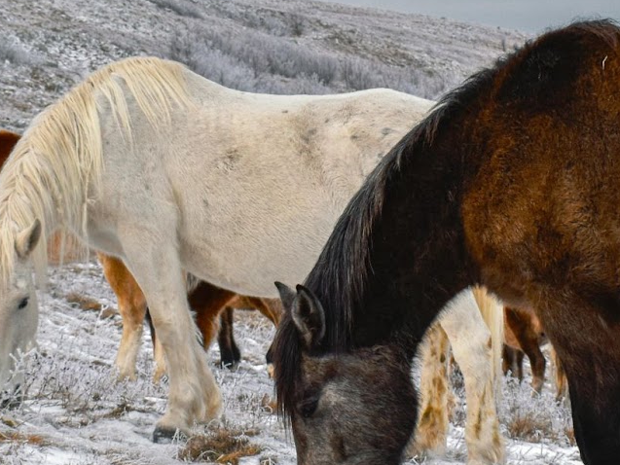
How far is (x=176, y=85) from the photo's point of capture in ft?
25.0

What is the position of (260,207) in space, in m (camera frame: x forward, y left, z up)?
(7.12, 0.31, 0.16)

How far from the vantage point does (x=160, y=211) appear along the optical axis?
287 inches

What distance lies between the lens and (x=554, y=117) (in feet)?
15.1

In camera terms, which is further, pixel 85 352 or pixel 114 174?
pixel 85 352

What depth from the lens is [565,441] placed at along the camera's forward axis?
8.21 meters

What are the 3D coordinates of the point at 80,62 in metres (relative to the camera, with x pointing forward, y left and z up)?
(29.31, 5.82, 4.34)

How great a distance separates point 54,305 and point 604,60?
31.4ft

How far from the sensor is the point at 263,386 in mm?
9962

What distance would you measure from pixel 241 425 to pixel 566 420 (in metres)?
3.22

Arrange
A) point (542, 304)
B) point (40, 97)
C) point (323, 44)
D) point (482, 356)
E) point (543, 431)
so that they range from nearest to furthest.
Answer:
point (542, 304) < point (482, 356) < point (543, 431) < point (40, 97) < point (323, 44)

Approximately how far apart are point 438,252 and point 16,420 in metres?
2.93

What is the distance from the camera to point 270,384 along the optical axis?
10043 mm

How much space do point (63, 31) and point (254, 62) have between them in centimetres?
542

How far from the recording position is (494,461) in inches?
263

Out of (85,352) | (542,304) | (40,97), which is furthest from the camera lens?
(40,97)

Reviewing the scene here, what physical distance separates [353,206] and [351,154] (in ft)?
6.06

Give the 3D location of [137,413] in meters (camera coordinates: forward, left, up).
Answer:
(7.65, 1.14, -1.21)

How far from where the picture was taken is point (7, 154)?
10.5 metres

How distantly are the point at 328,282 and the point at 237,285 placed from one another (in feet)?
8.28

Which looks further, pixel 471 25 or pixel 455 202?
pixel 471 25

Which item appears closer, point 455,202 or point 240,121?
point 455,202

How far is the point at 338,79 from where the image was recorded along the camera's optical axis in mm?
34085
